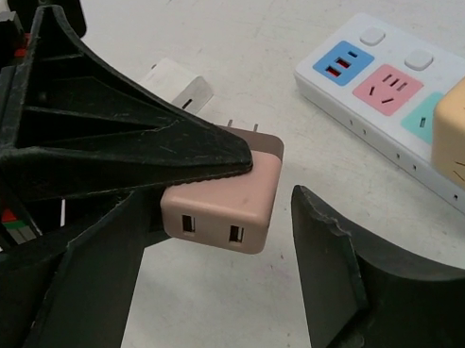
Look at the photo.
Q1. With only the camera's flash lighting them and equally reflective surfaces, which should I tell someone will look brighter, the plug at <223, 213> or the white power strip at <379, 79>?
A1. The plug.

Q2. Trimming the picture from its right side, which would disappear sooner: the white power strip at <379, 79> or the plug at <223, 213>?
A2. The white power strip.

Q3. Would the plug at <223, 213> need a longer hook than the white power strip at <379, 79> to pull it in to the camera?
A3. No.

Q4. Which direction word would guide someone correctly about where the plug at <223, 213> is relative to the white power strip at <379, 79>, right or left?
A4. Left.

